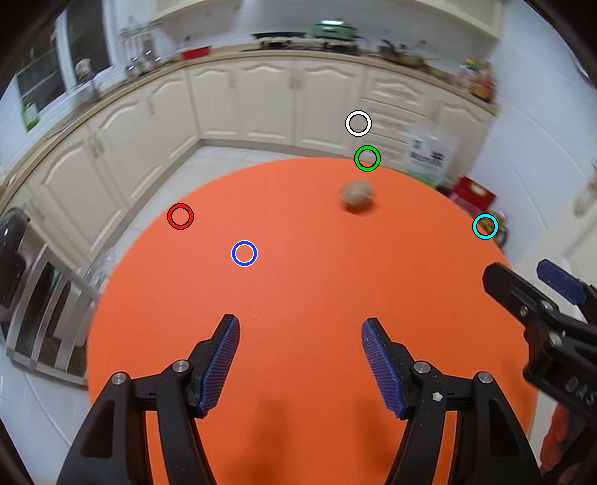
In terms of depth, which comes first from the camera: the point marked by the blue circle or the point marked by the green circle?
The point marked by the blue circle.

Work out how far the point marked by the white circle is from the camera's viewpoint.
Roughly 118.7 cm.

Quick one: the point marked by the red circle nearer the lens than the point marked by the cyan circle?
Yes.

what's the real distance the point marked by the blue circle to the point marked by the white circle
Roughly 132.0 cm.

